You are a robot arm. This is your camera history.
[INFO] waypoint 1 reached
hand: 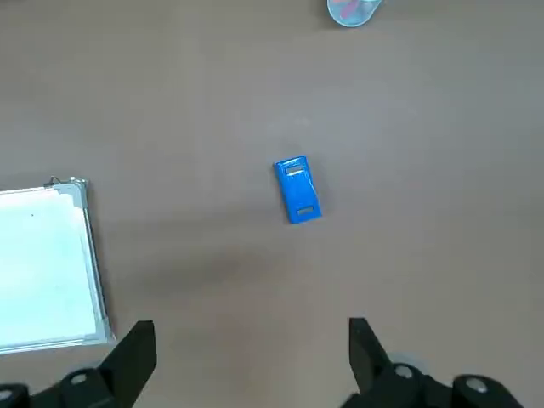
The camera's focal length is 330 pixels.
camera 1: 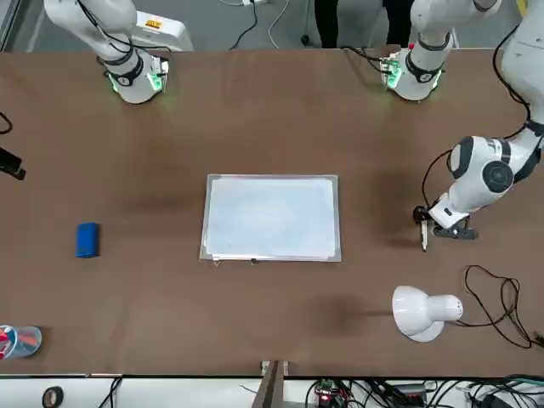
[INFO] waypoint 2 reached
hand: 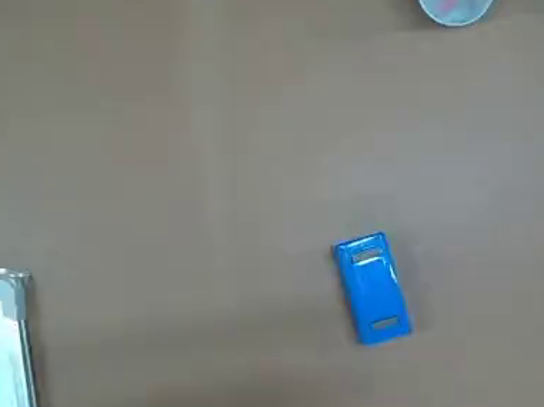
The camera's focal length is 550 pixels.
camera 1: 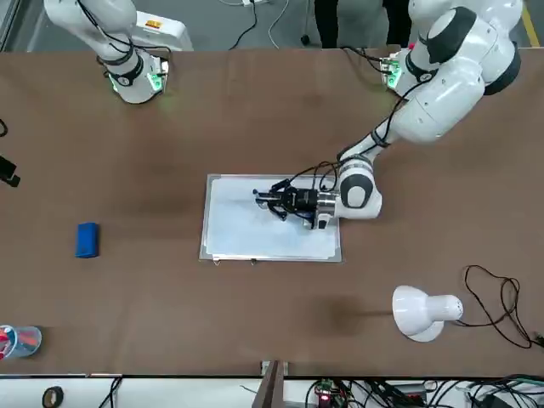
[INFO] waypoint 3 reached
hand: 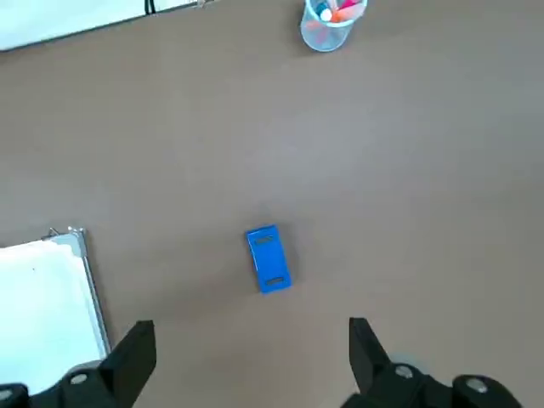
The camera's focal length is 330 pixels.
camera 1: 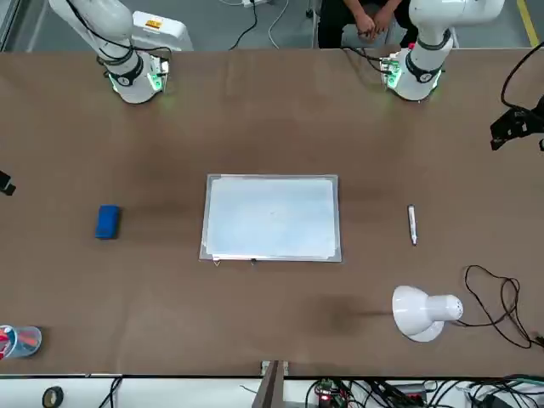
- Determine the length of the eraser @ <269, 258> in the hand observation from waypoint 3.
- Approximately 113 mm.
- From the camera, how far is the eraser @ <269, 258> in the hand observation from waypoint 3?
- Approximately 556 mm.
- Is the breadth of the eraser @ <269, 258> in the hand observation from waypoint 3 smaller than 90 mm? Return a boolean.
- True
